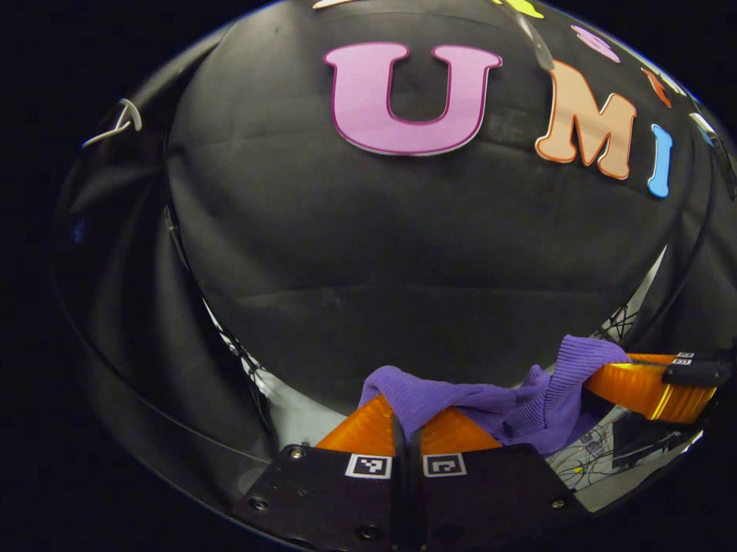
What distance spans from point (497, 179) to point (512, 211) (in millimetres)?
79

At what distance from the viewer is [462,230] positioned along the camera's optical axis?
1.411 feet

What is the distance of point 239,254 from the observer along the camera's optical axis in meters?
0.45

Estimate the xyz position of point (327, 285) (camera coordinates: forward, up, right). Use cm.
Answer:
(49.7, -2.2, -8.5)

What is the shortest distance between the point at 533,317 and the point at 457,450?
57.8cm

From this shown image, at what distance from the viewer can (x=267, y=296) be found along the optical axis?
0.50 m

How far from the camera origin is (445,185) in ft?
1.26

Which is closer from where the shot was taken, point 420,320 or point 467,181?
point 467,181

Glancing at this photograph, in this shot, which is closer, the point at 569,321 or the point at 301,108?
the point at 301,108

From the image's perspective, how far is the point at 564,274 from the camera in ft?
1.42

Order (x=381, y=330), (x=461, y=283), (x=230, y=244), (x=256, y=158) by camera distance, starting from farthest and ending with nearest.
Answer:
(x=381, y=330) > (x=461, y=283) > (x=230, y=244) > (x=256, y=158)

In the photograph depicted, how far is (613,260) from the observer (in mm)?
403

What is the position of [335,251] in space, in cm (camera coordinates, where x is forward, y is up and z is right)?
(45.7, 5.3, -6.4)

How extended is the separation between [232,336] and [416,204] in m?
0.62

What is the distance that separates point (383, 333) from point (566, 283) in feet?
1.55

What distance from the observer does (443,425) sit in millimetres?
90

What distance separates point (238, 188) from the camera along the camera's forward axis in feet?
1.24

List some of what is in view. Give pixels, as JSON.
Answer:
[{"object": "purple knitted garment", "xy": [522, 406]}]
